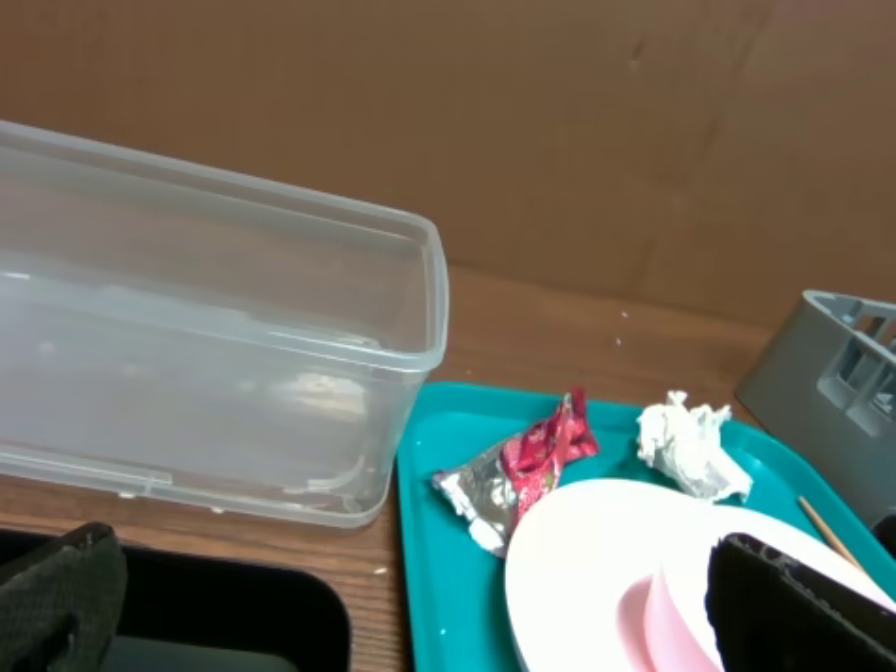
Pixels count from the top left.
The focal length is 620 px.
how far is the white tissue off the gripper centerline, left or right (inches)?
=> right 6.3
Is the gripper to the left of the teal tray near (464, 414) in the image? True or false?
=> True
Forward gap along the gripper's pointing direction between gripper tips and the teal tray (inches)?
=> 10.8
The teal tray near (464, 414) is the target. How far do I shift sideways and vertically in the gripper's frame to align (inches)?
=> right 1.2 / down 5.9
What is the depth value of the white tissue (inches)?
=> 14.5
